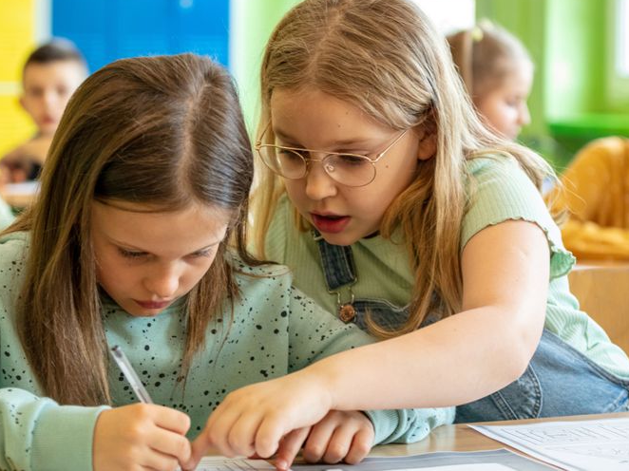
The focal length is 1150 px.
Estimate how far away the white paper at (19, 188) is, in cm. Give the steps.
Opposite edges: (4, 188), (38, 188)
True size: about 10.7 cm
Apparent size = 38 - 4 = 34 px
Depth = focal length * true size / apparent size = 1150 * 10.7 / 34 = 361.9 cm
